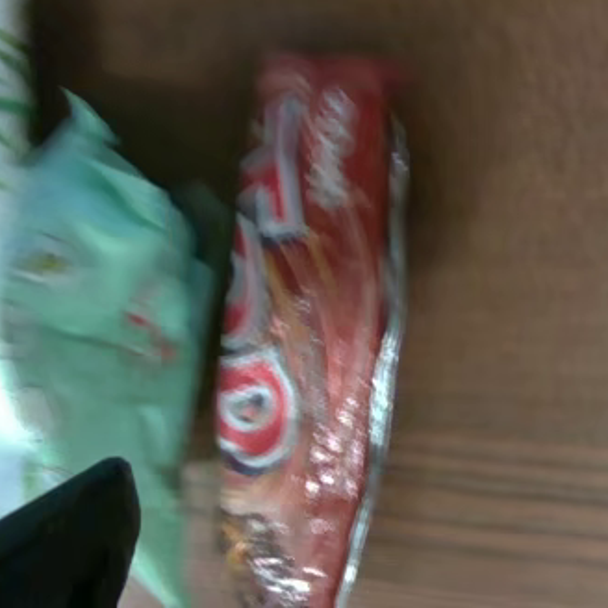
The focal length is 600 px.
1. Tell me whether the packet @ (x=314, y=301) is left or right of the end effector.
left
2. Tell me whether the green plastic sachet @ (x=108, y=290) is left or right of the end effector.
left
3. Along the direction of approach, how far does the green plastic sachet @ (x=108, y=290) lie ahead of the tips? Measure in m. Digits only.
0.051
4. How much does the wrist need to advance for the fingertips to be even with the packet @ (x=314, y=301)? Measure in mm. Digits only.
51
